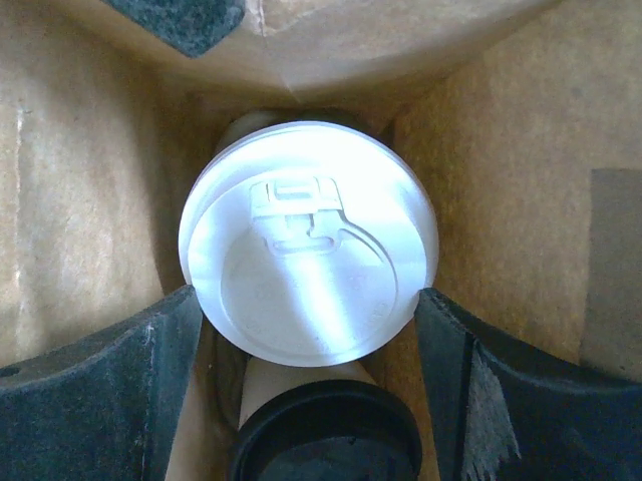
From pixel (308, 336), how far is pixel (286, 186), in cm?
5.5 centimetres
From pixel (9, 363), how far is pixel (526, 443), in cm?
10.2 centimetres
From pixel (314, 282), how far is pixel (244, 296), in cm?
2.4 centimetres
